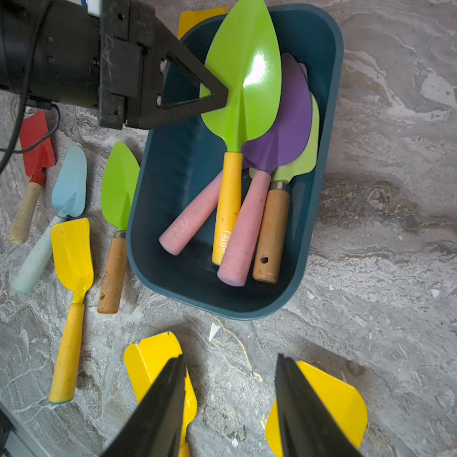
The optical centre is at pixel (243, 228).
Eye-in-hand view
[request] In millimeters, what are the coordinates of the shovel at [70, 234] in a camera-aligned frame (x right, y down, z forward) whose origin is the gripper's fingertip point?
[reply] -210, -40, 237
